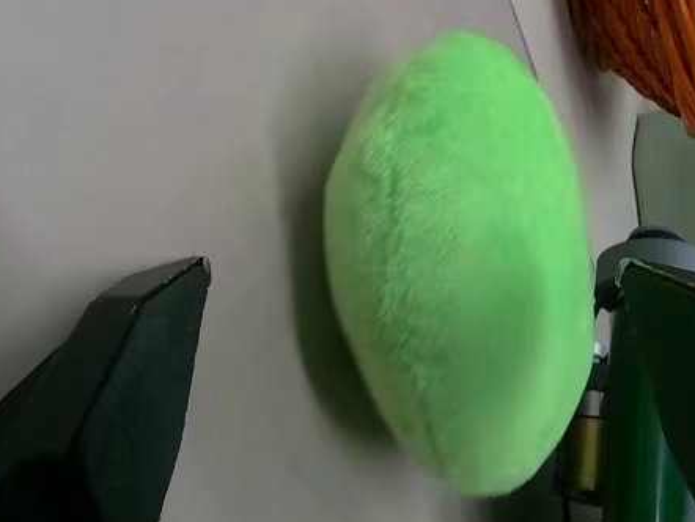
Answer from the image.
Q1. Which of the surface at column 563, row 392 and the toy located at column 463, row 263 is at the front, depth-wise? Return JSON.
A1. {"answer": "toy located at column 463, row 263"}

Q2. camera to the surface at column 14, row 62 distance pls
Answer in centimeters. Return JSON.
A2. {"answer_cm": 7.8}

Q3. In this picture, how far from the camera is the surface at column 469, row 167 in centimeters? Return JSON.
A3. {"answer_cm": 11.0}

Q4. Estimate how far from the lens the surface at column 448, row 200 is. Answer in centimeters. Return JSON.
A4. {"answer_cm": 10.7}

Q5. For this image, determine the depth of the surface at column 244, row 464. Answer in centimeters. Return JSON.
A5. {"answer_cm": 10.7}

